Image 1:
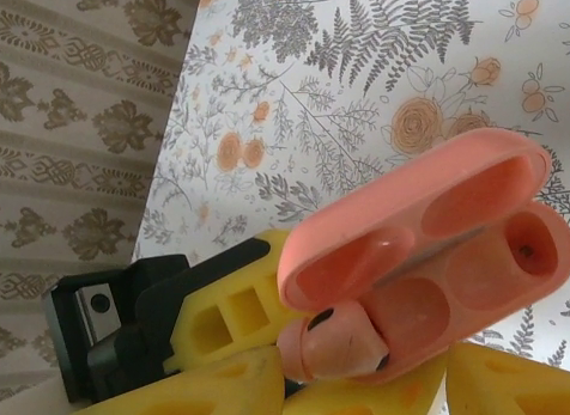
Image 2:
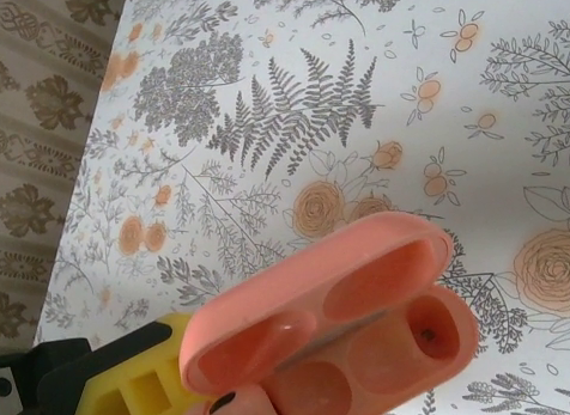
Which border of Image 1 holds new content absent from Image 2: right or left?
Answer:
left
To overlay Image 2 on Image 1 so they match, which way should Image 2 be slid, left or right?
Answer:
right
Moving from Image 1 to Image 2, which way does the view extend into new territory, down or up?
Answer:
up
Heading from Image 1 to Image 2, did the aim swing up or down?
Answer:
up
